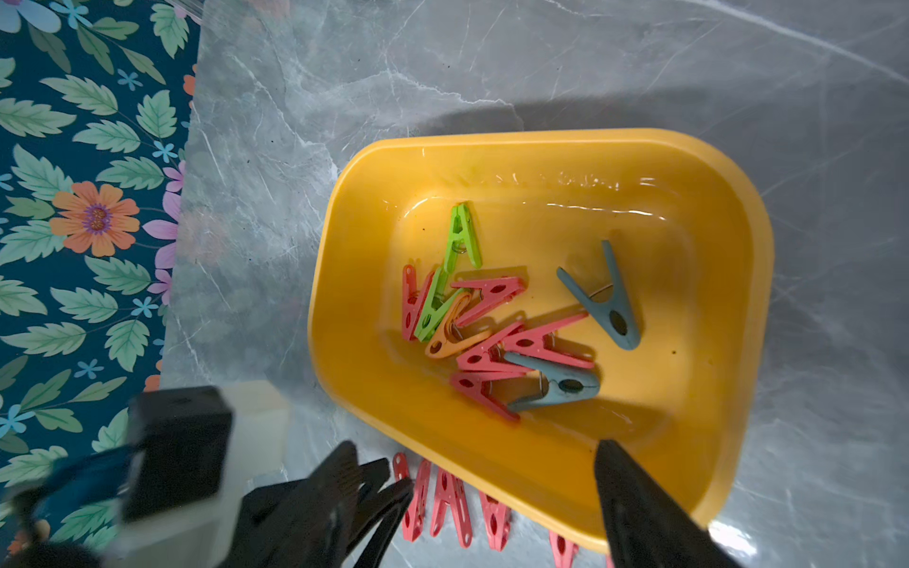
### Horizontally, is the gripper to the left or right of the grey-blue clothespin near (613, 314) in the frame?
left

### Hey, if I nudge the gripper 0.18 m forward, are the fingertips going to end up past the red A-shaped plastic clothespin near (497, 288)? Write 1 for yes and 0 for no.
1

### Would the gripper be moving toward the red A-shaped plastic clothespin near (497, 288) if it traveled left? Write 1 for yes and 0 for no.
0

